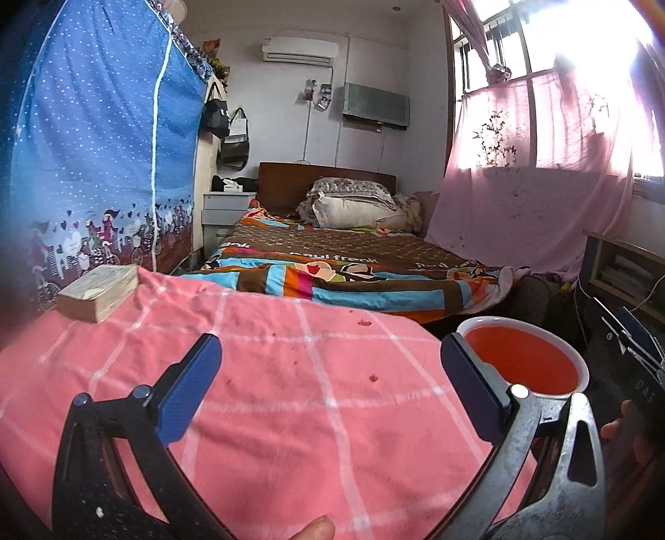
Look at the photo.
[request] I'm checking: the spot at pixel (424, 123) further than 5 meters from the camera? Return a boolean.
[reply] false
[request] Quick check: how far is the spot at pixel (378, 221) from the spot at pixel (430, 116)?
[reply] 114.4 centimeters
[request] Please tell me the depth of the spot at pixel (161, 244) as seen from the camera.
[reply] 112.1 centimeters
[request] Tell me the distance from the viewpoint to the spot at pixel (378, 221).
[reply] 206.6 centimeters
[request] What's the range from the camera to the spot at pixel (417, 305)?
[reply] 68.0 centimeters
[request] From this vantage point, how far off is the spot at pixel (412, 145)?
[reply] 230.7 centimeters
